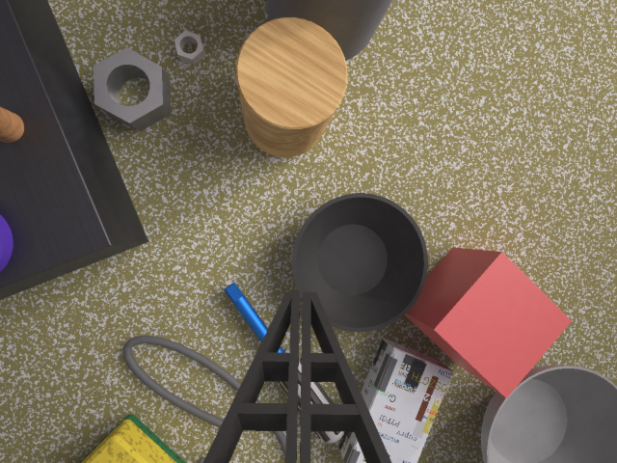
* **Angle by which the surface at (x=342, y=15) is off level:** 90°
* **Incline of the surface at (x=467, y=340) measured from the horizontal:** 0°
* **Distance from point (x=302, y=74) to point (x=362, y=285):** 14.2 centimeters
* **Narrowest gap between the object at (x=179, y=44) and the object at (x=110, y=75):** 1.5 centimeters
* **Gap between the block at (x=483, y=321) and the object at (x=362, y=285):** 0.4 centimeters
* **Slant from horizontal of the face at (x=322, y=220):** 55°
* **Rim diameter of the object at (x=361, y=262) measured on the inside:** 8.0 centimeters
